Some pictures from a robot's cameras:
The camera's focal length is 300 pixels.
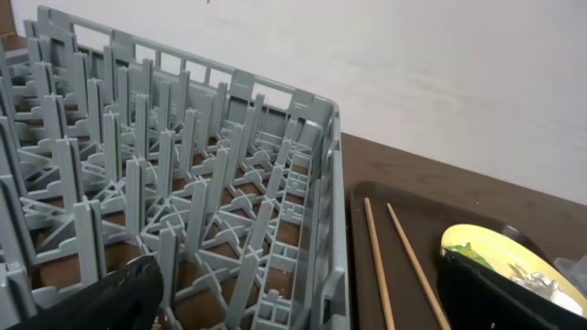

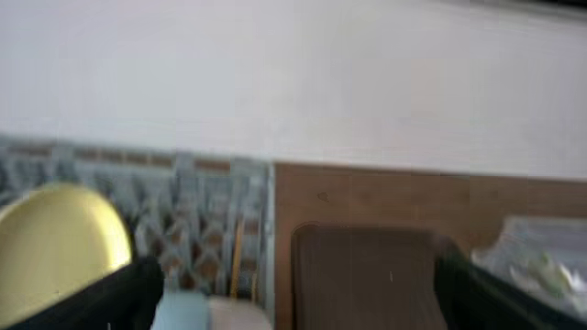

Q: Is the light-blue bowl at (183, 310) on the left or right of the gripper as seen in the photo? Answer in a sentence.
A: To line up with the light-blue bowl at (183, 310), the gripper must shift left.
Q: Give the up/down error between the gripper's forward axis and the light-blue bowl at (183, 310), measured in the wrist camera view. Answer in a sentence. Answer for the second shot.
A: Relative to where the jaws point in the wrist view, the light-blue bowl at (183, 310) is 16.4 cm down.
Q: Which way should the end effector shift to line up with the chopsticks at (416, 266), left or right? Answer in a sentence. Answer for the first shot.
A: Measured against the claw, the chopsticks at (416, 266) lies right.
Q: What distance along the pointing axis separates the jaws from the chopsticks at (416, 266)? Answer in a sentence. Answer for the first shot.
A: Measured along the approach axis, the fingertips are short of the chopsticks at (416, 266) by 18.5 cm.
